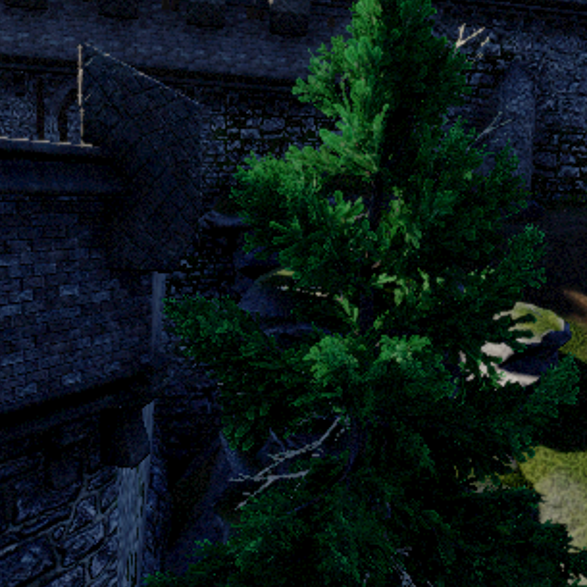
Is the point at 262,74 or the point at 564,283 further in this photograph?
the point at 262,74

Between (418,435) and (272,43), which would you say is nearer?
(418,435)

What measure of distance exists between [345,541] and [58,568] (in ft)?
13.5

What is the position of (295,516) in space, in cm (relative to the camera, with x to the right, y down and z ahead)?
(2, 222, 595)

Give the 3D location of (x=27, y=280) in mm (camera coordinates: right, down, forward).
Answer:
(-2591, -113, 6010)

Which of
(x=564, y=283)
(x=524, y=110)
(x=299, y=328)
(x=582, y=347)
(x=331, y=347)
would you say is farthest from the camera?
(x=524, y=110)

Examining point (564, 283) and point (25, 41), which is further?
point (25, 41)

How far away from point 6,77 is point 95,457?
19216 mm

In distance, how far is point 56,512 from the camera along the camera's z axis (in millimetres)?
7252

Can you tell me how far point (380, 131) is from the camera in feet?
20.7

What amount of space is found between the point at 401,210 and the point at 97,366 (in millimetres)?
4317

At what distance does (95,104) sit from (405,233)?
3.47 metres

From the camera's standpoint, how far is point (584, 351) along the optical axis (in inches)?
660

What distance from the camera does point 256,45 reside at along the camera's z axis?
23.2 metres

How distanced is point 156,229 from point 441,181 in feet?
10.0

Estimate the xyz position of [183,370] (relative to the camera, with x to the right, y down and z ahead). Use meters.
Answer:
(-4.58, 3.28, 25.51)

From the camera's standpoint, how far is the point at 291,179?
19.0 feet

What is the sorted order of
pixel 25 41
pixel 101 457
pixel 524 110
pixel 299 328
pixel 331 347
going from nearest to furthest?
pixel 331 347, pixel 101 457, pixel 299 328, pixel 25 41, pixel 524 110

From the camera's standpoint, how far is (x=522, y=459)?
268 inches

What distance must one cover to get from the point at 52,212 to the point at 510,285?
15.4ft

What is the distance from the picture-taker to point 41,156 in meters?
5.87

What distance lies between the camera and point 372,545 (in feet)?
18.9

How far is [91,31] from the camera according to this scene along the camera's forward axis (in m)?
22.2
